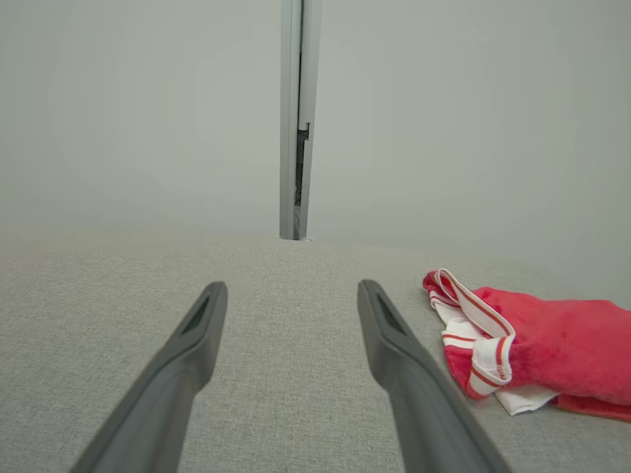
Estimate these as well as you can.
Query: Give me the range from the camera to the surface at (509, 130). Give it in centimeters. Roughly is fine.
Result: Depth: 66 cm.
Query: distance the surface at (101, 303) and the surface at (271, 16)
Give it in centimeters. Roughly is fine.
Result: The distance is about 58 cm.
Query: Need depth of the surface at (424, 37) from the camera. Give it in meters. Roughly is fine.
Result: Estimated at 0.60 m.
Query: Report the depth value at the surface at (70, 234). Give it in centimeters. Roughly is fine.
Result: Close to 45 cm.
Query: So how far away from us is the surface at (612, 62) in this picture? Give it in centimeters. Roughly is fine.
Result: 60 cm, roughly.
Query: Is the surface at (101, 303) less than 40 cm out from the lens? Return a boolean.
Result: True
